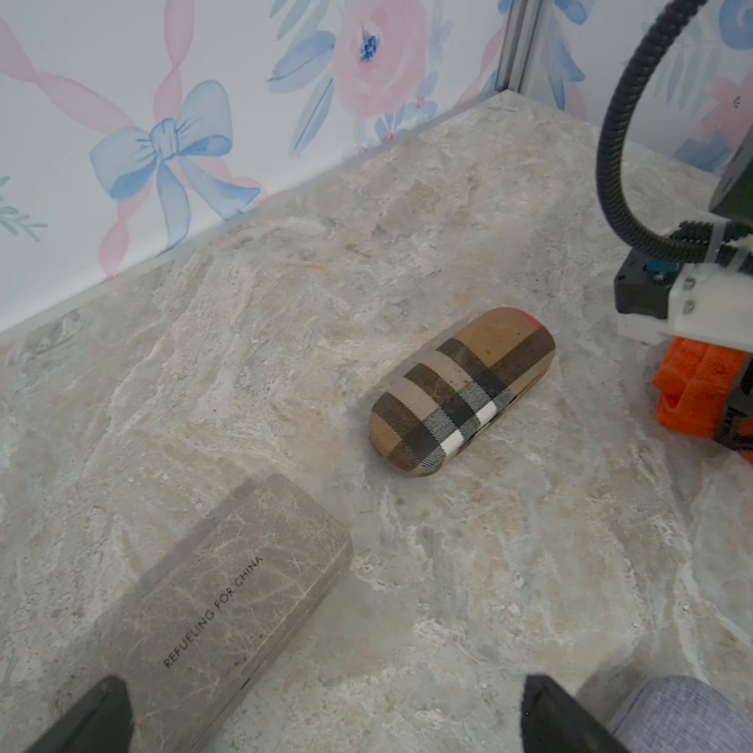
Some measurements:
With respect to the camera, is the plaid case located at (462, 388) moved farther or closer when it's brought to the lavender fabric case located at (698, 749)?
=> closer
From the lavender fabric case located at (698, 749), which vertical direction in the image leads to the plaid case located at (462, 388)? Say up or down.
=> up
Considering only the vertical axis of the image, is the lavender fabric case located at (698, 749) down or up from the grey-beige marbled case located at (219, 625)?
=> down
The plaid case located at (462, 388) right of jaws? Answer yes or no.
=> Yes
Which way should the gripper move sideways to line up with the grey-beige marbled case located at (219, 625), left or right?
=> left
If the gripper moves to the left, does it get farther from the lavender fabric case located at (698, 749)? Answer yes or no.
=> Yes
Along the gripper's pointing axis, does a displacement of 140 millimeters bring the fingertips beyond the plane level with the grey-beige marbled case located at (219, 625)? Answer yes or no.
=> Yes
